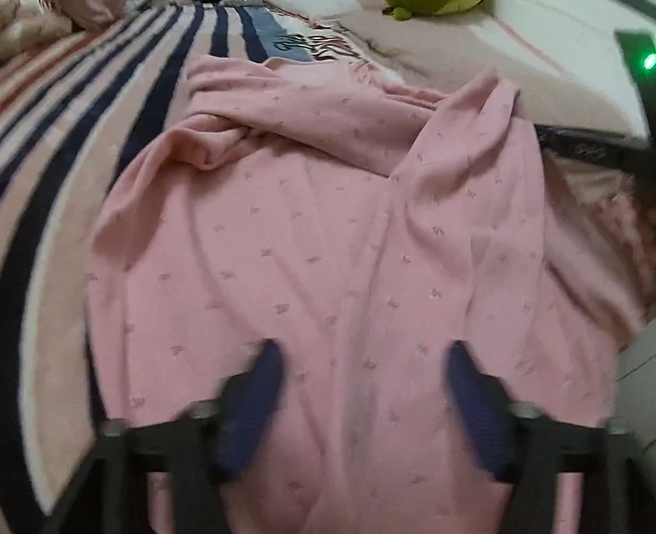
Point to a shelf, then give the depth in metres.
shelf not found
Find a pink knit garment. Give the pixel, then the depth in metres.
(345, 241), 0.17 m
